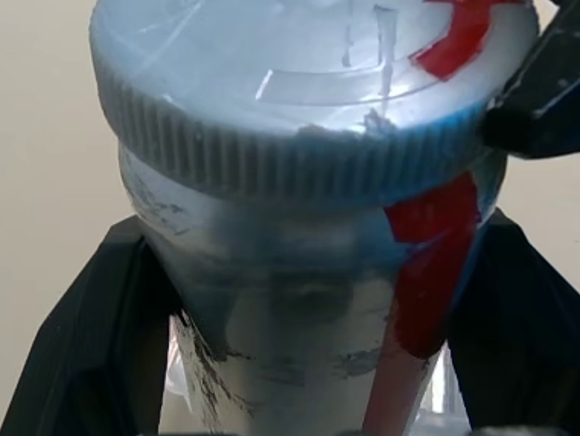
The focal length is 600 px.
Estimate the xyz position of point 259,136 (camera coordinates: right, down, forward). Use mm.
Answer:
(-3, -9, 66)

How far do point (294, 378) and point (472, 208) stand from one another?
0.134 ft

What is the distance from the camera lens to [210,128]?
0.068 m

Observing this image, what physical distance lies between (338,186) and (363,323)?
3.0cm

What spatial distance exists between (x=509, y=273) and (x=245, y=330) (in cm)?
4.2

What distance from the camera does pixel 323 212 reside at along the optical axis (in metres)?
0.072

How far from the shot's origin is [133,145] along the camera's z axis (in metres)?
0.077

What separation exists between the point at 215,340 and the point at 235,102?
0.047 m

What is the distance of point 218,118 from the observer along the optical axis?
2.65 inches

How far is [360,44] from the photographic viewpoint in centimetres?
7.4

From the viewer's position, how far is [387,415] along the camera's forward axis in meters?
0.116

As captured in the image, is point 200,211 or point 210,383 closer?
point 200,211

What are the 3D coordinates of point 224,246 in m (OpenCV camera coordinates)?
(-0.009, 0.004, 0.080)

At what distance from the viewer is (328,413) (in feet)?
0.359

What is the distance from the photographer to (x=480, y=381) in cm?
10.1

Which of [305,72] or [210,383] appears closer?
[305,72]

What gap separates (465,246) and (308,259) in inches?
0.99

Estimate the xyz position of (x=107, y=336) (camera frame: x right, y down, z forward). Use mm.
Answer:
(-26, 17, 86)

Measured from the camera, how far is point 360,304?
8.7cm

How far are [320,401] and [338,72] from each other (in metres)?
0.060
